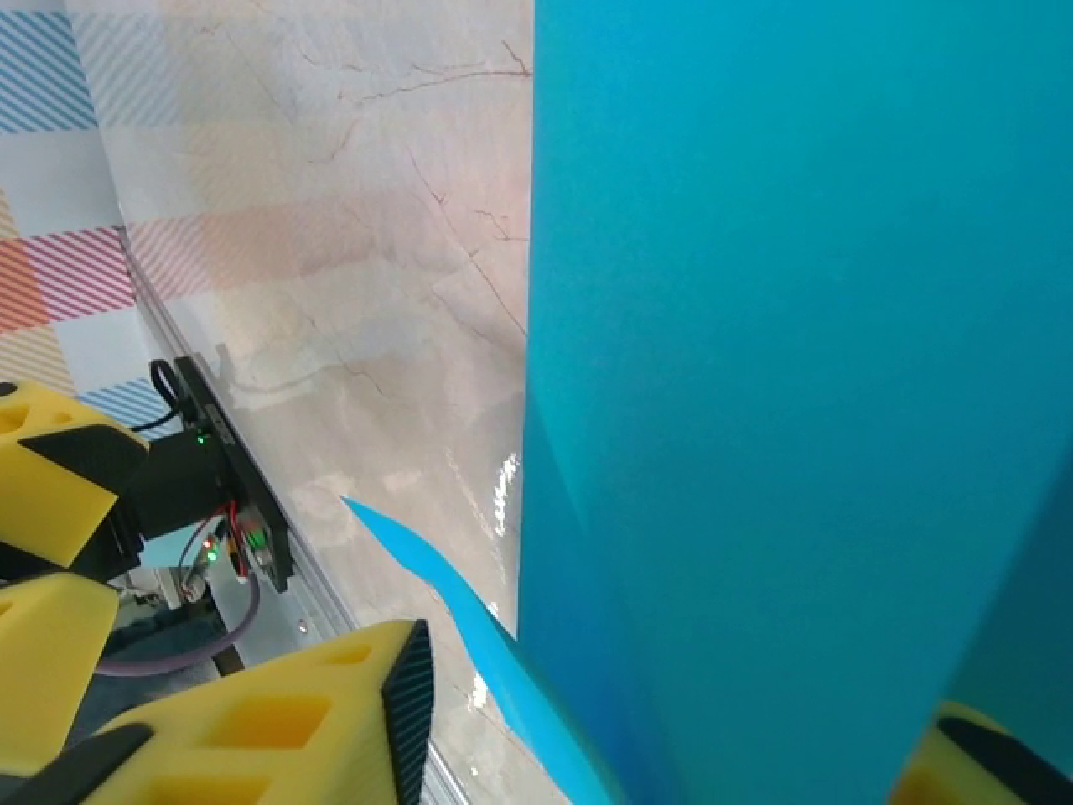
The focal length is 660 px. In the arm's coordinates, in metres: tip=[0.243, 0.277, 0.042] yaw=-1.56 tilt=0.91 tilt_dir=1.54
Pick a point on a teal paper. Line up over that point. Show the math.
Teal paper: at (419, 554)
Spot straight below the gripper: (685, 564)
Offset right in the picture ≈ -0.109 m
Offset up in the picture ≈ -0.063 m
Picture right, in the arm's axes = (cos(yaw), sin(yaw)) = (cos(-1.56), sin(-1.56)) = (0.011, -1.000)
Picture up, in the arm's axes = (-sin(yaw), cos(yaw)) = (1.000, 0.011)
Move = offset right × picture right + offset up × picture up = -0.109 × (0.011, -1.000) + (-0.063) × (1.000, 0.011) = (-0.064, 0.108) m
New position = tip + move = (0.243, 0.277) + (-0.064, 0.108) = (0.179, 0.385) m
Length of the move = √((-0.064)² + 0.108²) = 0.126 m
Lined up before the move (within 0.02 m)? 0.126 ≥ 0.02, so no
